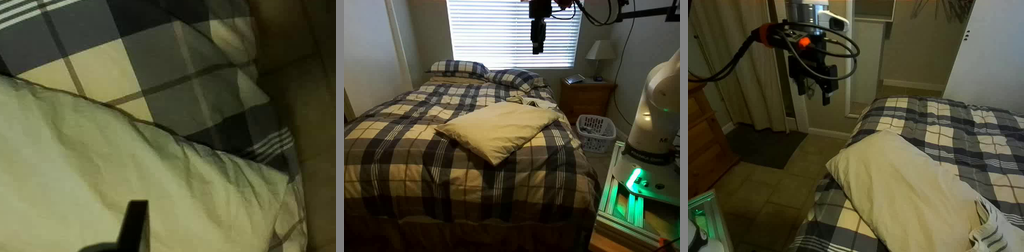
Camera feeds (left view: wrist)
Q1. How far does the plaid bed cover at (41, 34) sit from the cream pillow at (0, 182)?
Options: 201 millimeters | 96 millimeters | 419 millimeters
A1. 201 millimeters

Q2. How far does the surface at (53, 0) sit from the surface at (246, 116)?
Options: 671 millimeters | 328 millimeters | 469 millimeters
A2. 328 millimeters

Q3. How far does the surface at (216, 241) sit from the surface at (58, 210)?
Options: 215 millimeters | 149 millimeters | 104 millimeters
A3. 215 millimeters

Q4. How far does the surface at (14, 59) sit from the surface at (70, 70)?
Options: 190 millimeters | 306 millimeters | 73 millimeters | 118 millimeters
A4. 73 millimeters

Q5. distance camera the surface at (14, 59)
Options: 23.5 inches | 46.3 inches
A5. 23.5 inches

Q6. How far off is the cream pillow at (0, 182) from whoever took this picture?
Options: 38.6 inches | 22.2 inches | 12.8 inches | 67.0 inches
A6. 22.2 inches

